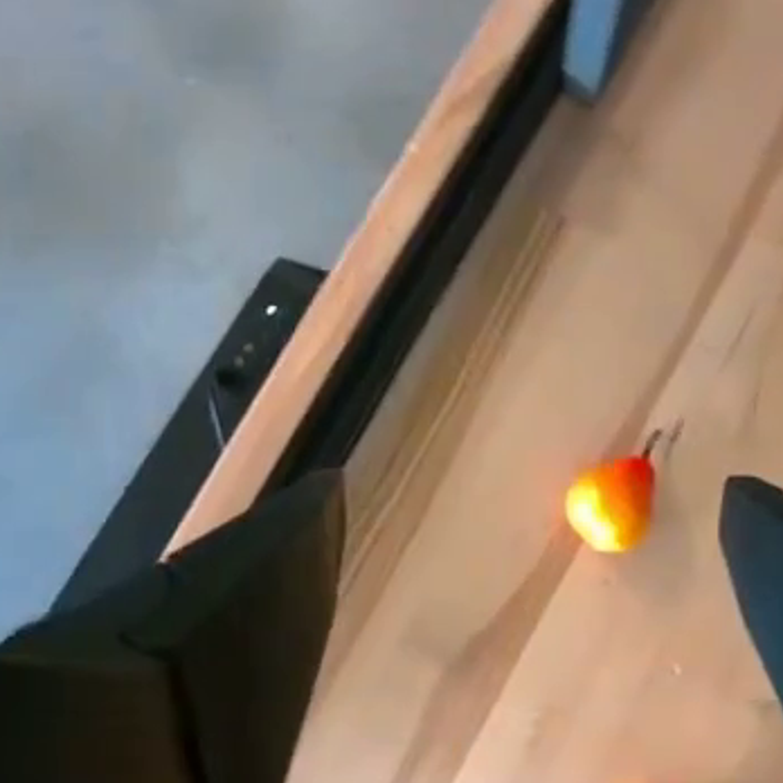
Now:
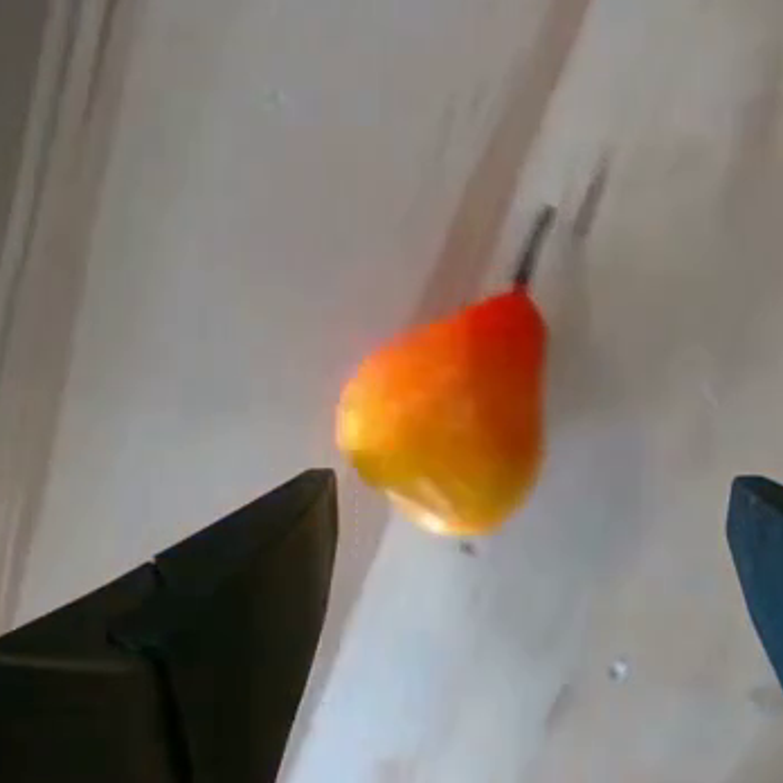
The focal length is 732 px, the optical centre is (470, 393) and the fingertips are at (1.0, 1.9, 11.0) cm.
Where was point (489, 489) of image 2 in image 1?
[626, 531]
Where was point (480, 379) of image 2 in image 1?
[628, 482]
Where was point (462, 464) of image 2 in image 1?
[615, 517]
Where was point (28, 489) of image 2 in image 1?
[418, 514]
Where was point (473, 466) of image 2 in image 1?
[620, 519]
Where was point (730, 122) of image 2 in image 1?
[740, 405]
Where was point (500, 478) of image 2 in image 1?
[632, 526]
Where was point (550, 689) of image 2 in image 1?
[640, 673]
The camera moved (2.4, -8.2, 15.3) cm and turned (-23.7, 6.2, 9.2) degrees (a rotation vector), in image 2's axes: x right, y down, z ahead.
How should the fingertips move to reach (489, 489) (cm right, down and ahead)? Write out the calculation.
Match in image 1: (626, 531)
Lens distortion: small
With the camera's turn undone = (626, 531) rotated by (23.7, -6.2, -9.2) degrees = (541, 204)
Disparity in y = 204 - 489 = -285 px
Pixels from centre = 204 - 393 = -189 px
Depth = (focal length * move down - pixels from centre * move ahead) / disparity = (732 * (-8.2) - (-189) * 15.3) / (-285) = (-6002.4 - (-2891.7)) / (-285) = -3110.7 / (-285) = 10.9 cm
Right of the camera = (x - centre x) * depth / focal length = (489 - 470) * 10.9 / 732 = 0.3 cm
Down from the camera = (y - centre y) * depth / focal length = (489 - 393) * 10.9 / 732 = 1.4 cm
Offset = (right, down, depth) - fingertips = (0.3, 1.4, 10.9) - (1.0, 1.9, 11.0) = (-0.7, -0.5, -0.1) cm
Would closing now pinch that exact spot? yes
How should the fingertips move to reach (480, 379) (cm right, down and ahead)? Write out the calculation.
Match in image 1: (628, 482)
Lens distortion: small
With the camera's turn undone = (628, 482) rotated by (23.7, -6.2, -9.2) degrees = (538, 153)
Disparity in y = 153 - 379 = -226 px
Pixels from centre = 153 - 393 = -240 px
Depth = (focal length * move down - pixels from centre * move ahead) / disparity = (732 * (-8.2) - (-240) * 15.3) / (-226) = (-6002.4 - (-3672)) / (-226) = -2330.4 / (-226) = 10.3 cm
Right of the camera = (x - centre x) * depth / focal length = (480 - 470) * 10.3 / 732 = 0.1 cm
Down from the camera = (y - centre y) * depth / focal length = (379 - 393) * 10.3 / 732 = -0.2 cm
Offset = (right, down, depth) - fingertips = (0.1, -0.2, 10.3) - (1.0, 1.9, 11.0) = (-0.9, -2.1, -0.7) cm
Would closing now pinch that exact spot? no
